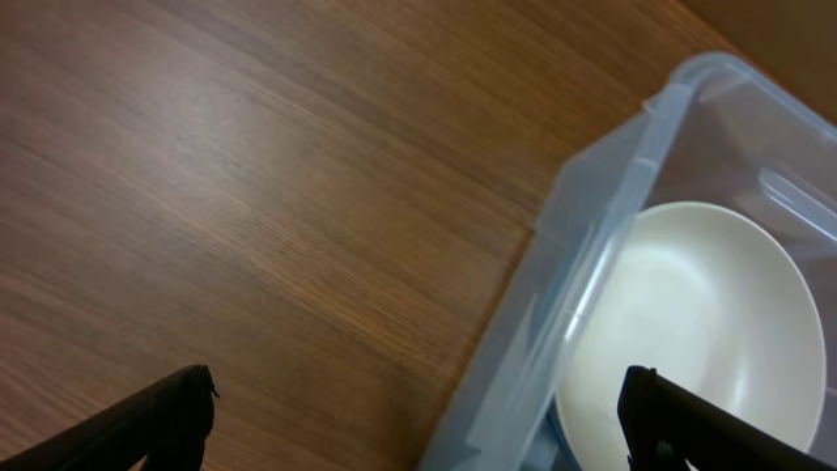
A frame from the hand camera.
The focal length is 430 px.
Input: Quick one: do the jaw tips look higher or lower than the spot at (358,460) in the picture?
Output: higher
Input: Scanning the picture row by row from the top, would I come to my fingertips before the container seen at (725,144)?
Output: no
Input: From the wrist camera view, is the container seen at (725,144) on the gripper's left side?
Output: no
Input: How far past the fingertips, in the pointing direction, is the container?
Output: 16.9 cm
